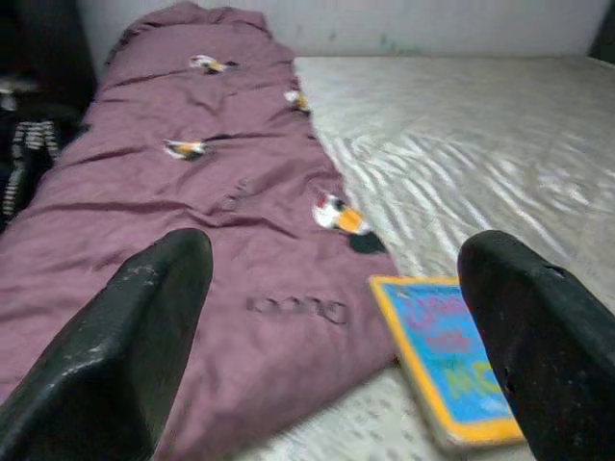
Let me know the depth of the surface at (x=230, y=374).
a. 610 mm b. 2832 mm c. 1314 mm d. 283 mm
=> d.
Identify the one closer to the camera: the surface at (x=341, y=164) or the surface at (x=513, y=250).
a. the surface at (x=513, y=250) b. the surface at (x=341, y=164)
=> a.
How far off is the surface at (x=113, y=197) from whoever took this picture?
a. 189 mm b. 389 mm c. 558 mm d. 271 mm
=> c.
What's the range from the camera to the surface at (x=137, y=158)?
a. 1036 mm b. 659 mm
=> b.
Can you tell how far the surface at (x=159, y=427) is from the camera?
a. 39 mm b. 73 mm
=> b.
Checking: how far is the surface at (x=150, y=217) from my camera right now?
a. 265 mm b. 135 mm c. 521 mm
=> c.
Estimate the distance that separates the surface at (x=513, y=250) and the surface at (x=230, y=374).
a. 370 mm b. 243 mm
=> b.
